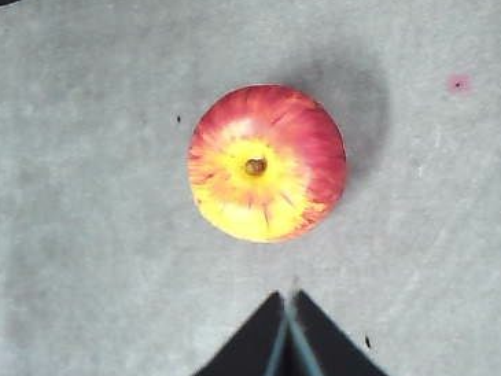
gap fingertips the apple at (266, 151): 0.145 m
